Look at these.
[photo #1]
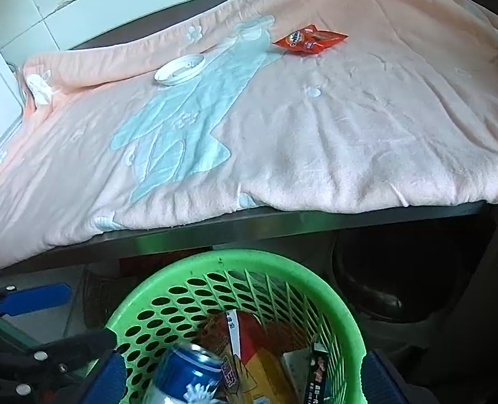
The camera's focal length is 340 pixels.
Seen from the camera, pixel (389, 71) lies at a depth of 42.6 centimetres.
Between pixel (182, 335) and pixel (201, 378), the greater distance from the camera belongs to pixel (182, 335).
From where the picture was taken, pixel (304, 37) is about 52.3 centimetres away.
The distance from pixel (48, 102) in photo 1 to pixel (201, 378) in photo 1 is 69.7 centimetres.
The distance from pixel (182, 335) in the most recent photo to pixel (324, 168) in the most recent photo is 26.7 centimetres.
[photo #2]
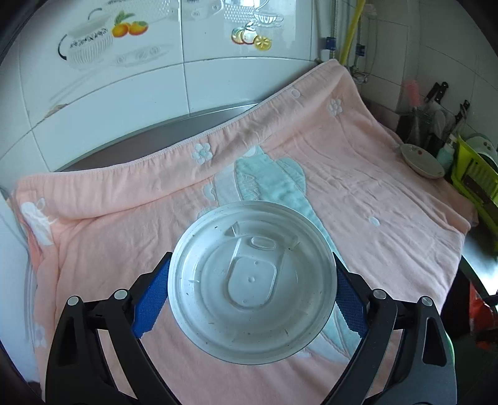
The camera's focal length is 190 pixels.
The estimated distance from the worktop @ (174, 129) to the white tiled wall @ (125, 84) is 13.8 centimetres.
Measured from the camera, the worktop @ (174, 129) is 33.1 centimetres away.
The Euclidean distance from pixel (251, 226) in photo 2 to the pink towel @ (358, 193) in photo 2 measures 31.3 centimetres.
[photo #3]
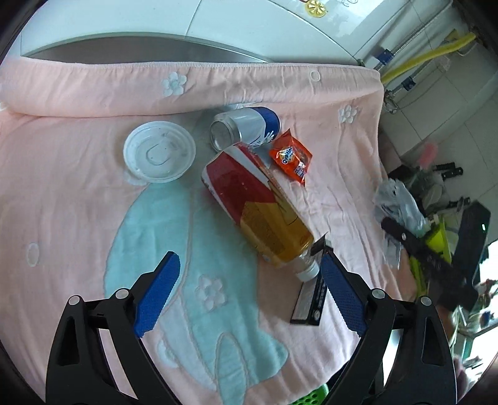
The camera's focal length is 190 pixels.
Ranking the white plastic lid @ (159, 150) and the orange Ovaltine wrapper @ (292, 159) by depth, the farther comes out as the orange Ovaltine wrapper.
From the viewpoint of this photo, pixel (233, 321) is 18.5 centimetres away.
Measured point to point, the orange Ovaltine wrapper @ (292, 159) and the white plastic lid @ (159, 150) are 21.6 centimetres apart.
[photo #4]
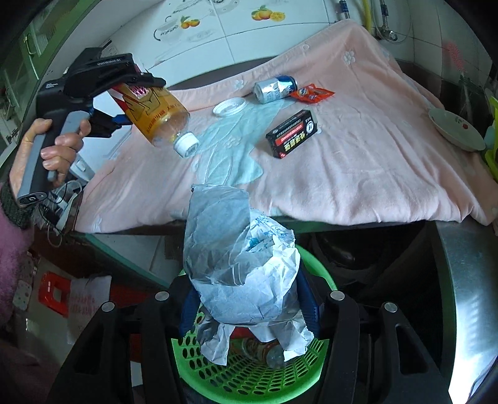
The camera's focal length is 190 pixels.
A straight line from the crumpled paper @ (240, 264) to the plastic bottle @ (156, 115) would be 20.5 centimetres long.
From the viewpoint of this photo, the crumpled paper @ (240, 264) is 8.3 centimetres away.
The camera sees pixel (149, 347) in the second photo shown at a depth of 15.0 centimetres.
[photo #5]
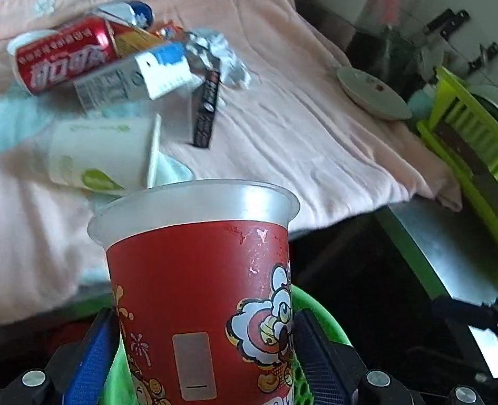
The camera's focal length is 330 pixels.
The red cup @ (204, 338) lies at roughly 9.0 centimetres from the camera.
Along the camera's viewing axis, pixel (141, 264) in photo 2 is 23.1 centimetres out.
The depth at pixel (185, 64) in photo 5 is 29.3 centimetres.
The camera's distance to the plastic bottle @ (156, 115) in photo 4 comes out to 18.9 centimetres.
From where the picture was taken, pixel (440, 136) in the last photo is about 51.3 centimetres away.
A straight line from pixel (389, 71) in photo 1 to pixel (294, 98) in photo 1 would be 14.8 centimetres long.
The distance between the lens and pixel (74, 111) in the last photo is 30.9 centimetres.
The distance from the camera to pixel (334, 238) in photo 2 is 27.0 centimetres.
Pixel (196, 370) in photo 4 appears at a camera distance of 21.3 centimetres.
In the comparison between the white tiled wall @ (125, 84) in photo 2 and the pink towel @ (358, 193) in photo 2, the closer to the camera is the white tiled wall.
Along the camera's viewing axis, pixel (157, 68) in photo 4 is 49.7 centimetres out.
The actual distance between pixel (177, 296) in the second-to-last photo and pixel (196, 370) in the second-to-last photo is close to 25.1 centimetres.
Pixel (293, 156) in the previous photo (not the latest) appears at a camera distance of 30.1 centimetres.
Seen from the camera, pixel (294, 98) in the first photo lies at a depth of 41.8 centimetres.
